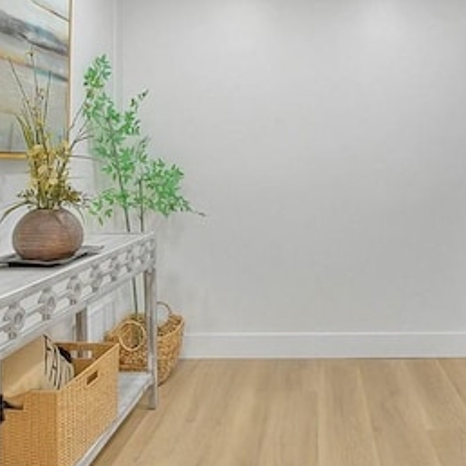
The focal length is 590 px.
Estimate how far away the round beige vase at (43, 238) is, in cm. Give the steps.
Opposite edges: (11, 235), (84, 235)
Physical size ≈ 24.2 cm
Apparent size = 84 − 11 = 73 px
Distance from the camera = focal length × physical size ÷ apparent size = 590 × 24.2 ÷ 73 = 195.6 cm
